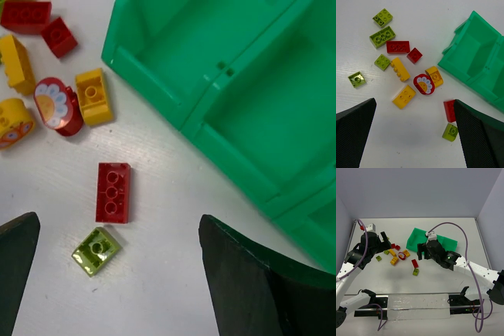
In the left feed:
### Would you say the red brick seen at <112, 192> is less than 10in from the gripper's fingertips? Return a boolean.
true

